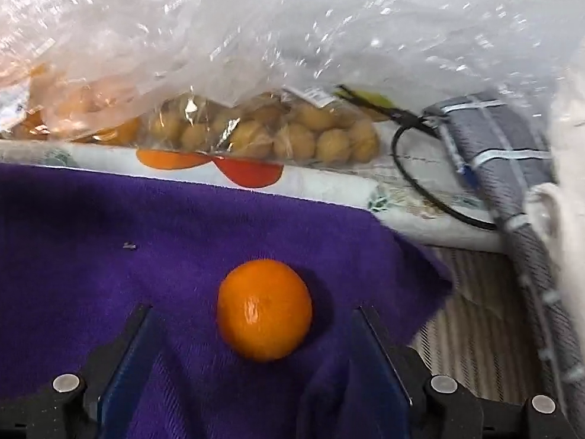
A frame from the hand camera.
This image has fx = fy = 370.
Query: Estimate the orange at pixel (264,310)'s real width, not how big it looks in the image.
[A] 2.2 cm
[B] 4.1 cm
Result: B
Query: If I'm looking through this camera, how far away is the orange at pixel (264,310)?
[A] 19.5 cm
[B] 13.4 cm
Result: B
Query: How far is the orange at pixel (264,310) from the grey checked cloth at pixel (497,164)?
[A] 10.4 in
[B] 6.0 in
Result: B
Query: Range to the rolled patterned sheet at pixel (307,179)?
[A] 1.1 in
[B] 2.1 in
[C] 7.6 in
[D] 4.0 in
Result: C
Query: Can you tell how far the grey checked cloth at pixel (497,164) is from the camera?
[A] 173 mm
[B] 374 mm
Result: A
